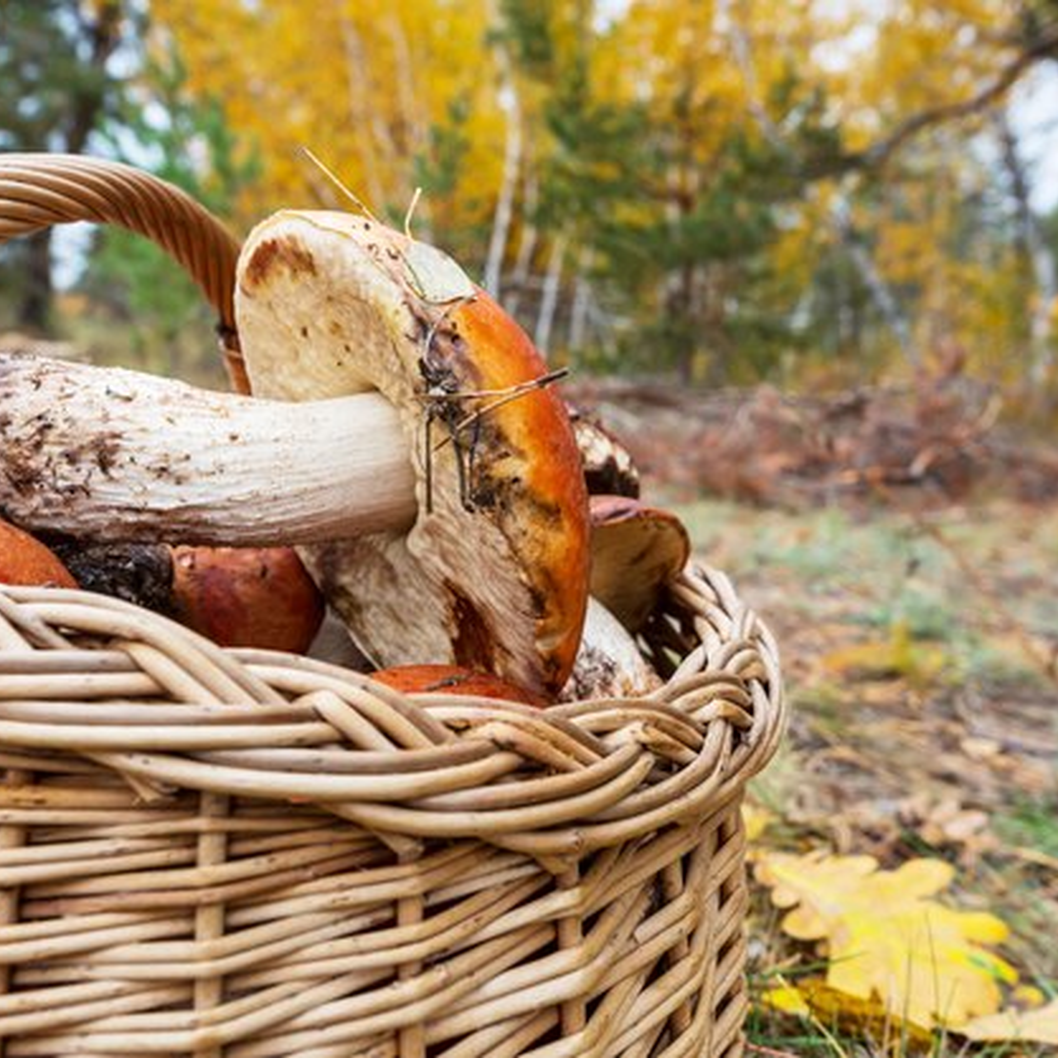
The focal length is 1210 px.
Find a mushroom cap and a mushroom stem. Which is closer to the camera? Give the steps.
Mushroom cap: pixel (465, 485), depth ≈ 26.2 cm
Mushroom stem: pixel (128, 457), depth ≈ 30.6 cm
Comparison: 26.2 < 30.6
Closer to the camera: mushroom cap
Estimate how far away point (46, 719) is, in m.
0.196
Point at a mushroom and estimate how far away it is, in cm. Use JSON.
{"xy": [313, 465], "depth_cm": 30.6}
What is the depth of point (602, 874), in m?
0.228
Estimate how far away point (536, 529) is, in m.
0.254
